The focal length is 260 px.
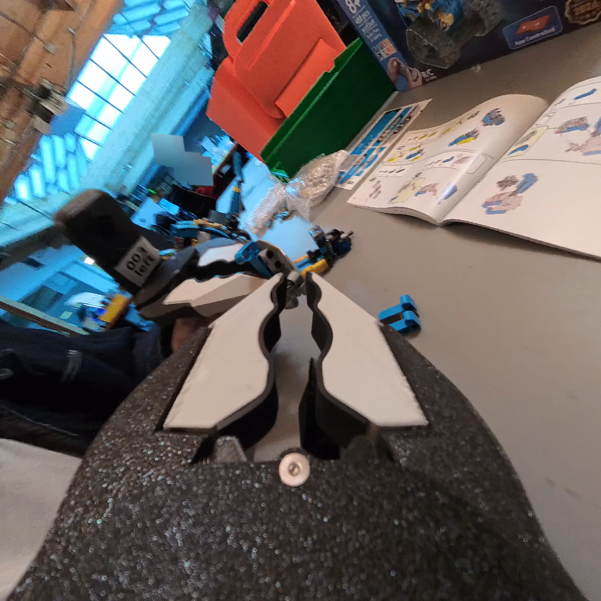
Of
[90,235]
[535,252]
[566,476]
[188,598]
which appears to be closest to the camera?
[188,598]

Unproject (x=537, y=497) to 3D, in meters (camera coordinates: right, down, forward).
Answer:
(0.102, 0.085, 0.114)

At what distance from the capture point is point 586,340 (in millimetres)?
131

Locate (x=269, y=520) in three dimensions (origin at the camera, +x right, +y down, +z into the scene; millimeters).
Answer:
(-5, 37, 45)

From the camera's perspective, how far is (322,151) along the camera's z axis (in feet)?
1.740

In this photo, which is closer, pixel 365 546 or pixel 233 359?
pixel 365 546

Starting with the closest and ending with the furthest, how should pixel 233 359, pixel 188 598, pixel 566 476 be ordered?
pixel 188 598 → pixel 233 359 → pixel 566 476

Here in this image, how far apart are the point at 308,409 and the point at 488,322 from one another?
14.7 cm

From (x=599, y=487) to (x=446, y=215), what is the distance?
197 millimetres

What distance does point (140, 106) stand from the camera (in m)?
4.851

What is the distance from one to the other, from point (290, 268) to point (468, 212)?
157 mm

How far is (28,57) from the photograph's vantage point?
3.294 metres

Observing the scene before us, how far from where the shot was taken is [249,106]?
25.81 inches

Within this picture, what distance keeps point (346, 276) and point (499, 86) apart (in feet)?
0.868

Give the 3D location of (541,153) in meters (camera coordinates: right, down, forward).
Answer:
(0.172, -0.105, 0.190)

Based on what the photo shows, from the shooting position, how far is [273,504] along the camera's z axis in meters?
0.047

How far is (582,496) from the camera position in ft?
0.350

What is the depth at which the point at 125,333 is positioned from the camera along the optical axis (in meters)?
0.379

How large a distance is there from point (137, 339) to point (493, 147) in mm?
472

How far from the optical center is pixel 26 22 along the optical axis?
3117 millimetres

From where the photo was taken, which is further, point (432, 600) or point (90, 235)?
point (90, 235)

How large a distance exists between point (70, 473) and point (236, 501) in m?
0.324

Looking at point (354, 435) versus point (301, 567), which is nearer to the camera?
point (301, 567)
